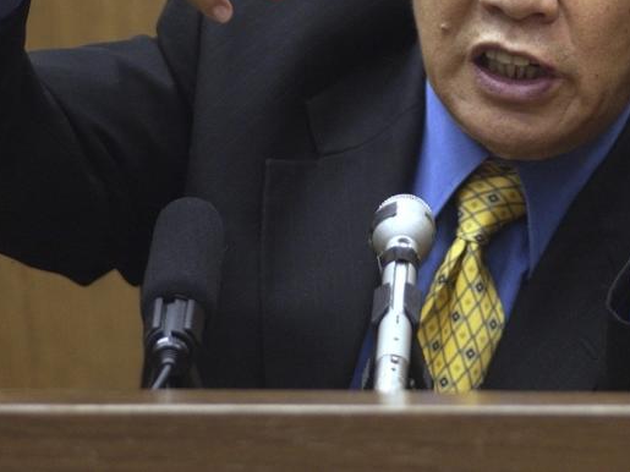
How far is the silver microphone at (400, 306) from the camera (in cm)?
614.5
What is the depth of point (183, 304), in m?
6.134
